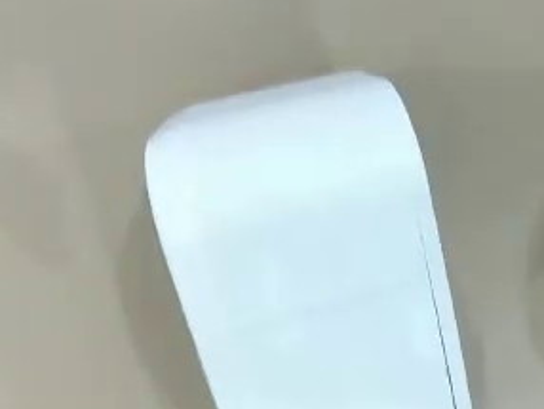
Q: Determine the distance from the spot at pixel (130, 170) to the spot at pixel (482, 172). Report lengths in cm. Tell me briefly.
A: Best guess: 9.9 centimeters.
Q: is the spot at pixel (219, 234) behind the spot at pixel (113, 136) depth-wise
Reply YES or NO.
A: NO
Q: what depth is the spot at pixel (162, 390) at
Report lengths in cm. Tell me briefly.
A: Roughly 20.2 centimeters from the viewpoint.
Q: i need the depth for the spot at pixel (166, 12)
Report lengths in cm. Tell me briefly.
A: 17.8 centimeters from the camera.
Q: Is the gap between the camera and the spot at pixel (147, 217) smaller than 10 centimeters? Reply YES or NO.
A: NO
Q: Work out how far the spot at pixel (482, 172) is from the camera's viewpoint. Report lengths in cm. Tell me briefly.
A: Its depth is about 19.0 centimeters.
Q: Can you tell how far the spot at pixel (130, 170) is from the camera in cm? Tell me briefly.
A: Close to 18.7 centimeters.
